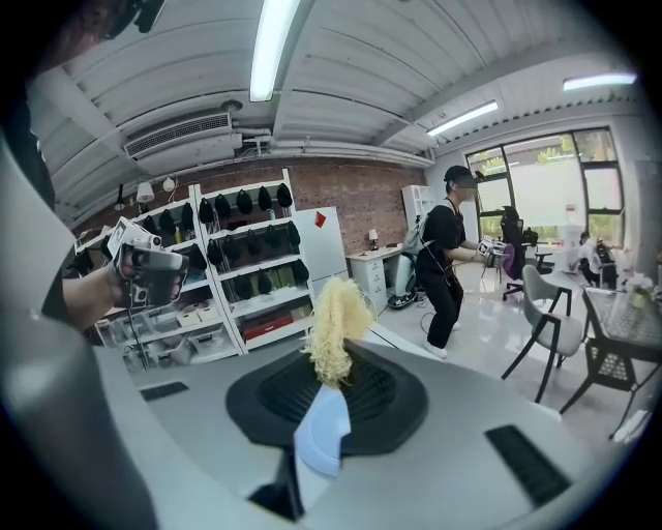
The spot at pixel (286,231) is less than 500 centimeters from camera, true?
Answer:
Yes
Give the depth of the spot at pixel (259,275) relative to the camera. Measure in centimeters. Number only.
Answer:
156.6
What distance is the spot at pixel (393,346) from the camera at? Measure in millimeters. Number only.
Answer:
471
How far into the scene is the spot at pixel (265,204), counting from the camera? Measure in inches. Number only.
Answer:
58.9
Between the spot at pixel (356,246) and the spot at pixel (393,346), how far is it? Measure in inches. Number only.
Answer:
94.7
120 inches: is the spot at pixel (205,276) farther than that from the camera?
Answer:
No
